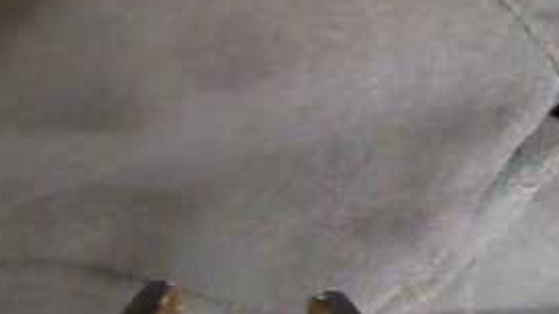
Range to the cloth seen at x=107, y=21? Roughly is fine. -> Roughly 14 cm.
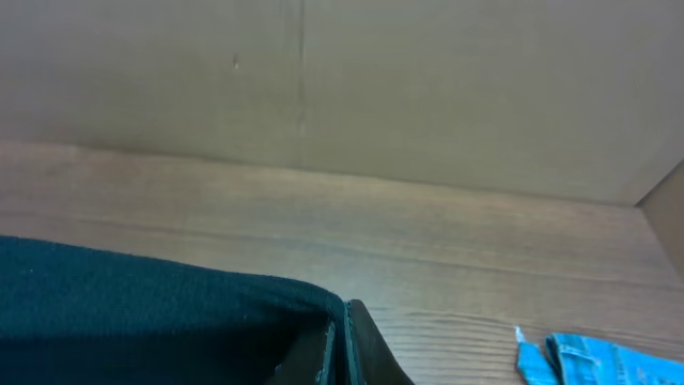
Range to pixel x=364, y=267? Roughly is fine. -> Roughly 55 cm.
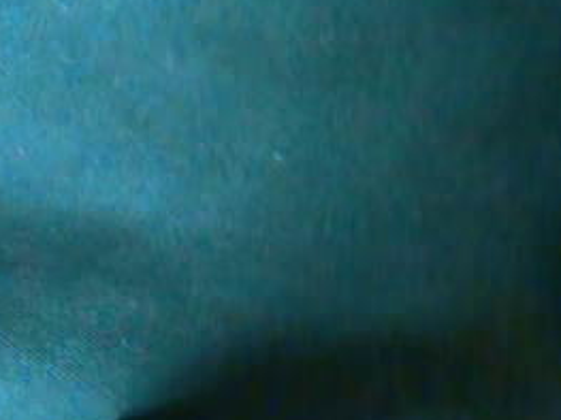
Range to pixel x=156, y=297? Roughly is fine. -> Roughly 12 cm.
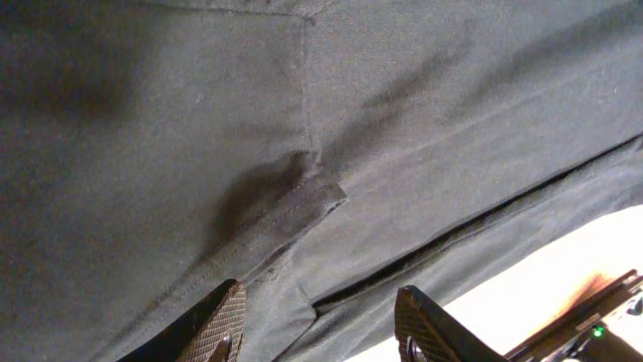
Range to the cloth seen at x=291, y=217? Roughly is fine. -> Roughly 17 cm.
